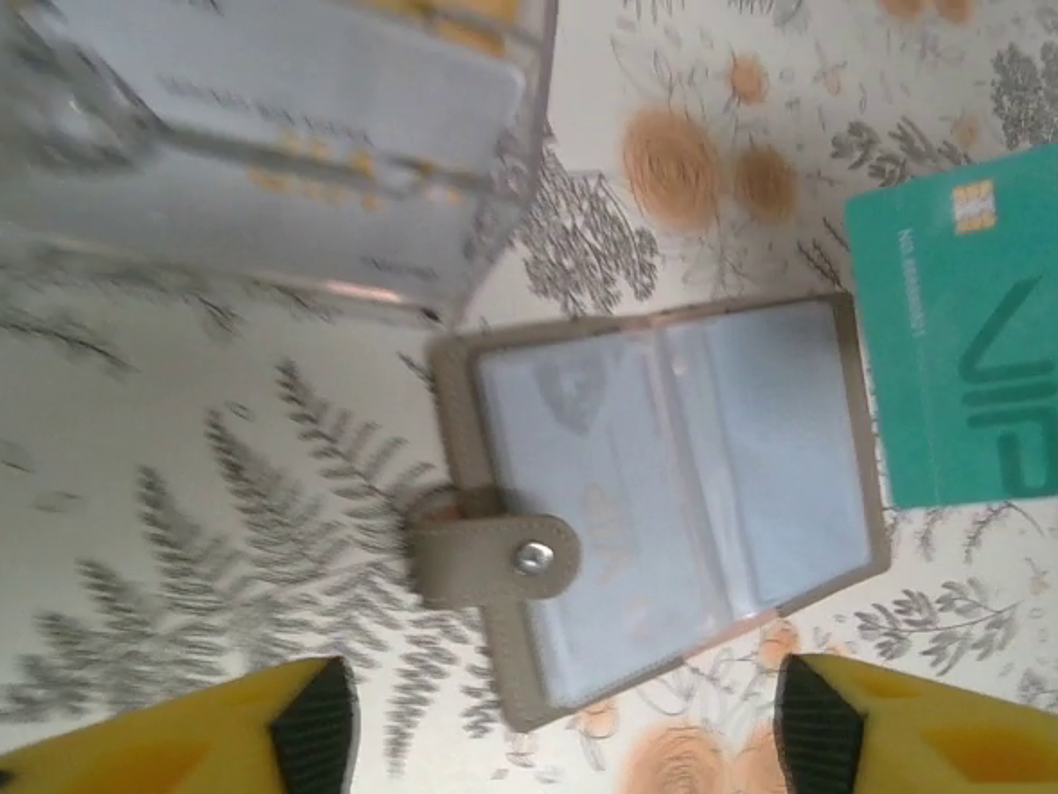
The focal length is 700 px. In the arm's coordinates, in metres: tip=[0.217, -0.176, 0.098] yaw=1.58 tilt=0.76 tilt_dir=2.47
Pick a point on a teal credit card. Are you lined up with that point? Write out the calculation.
Teal credit card: pixel (985, 261)
Spot straight below the gripper: (378, 612)
Error right in the image ~ 0.124 m
Error up in the image ~ 0.082 m
Image right, in the arm's axes = (cos(yaw), sin(yaw)) = (cos(1.58), sin(1.58)) = (-0.009, 1.000)
Image up, in the arm's axes = (-sin(yaw), cos(yaw)) = (-1.000, -0.009)
Move = error right * image right + error up * image up = 0.124 * (-0.009, 1.000) + 0.082 * (-1.000, -0.009) = (-0.083, 0.123) m
Target = tip + move = (0.217, -0.176) + (-0.083, 0.123) = (0.134, -0.053) m
Distance to move = sqrt((-0.083)**2 + 0.123**2) = 0.148 m
Lined up (within 0.02 m)? 0.148 >= 0.02, so no
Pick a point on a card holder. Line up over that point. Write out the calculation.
Card holder: pixel (665, 476)
Spot straight below the gripper: (378, 612)
Error right in the image ~ 0.081 m
Error up in the image ~ 0.033 m
Image right, in the arm's axes = (cos(yaw), sin(yaw)) = (cos(1.58), sin(1.58)) = (-0.009, 1.000)
Image up, in the arm's axes = (-sin(yaw), cos(yaw)) = (-1.000, -0.009)
Move = error right * image right + error up * image up = 0.081 * (-0.009, 1.000) + 0.033 * (-1.000, -0.009) = (-0.034, 0.081) m
Target = tip + move = (0.217, -0.176) + (-0.034, 0.081) = (0.183, -0.095) m
Distance to move = sqrt((-0.034)**2 + 0.081**2) = 0.088 m
Already lined up (within 0.02 m)? 0.088 >= 0.02, so no
